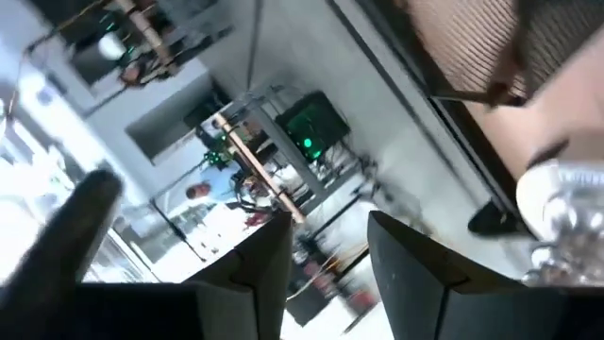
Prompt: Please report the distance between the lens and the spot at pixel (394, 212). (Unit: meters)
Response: about 3.191 m

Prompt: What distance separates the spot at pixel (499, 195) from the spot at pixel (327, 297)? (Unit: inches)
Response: about 119.6 in

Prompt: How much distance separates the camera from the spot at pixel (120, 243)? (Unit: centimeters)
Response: about 396.2 cm

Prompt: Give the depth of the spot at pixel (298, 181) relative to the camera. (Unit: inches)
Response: about 126.7 in

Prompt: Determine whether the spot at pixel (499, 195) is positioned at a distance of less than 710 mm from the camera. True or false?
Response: true

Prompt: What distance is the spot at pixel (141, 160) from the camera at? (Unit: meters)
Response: about 4.044 m

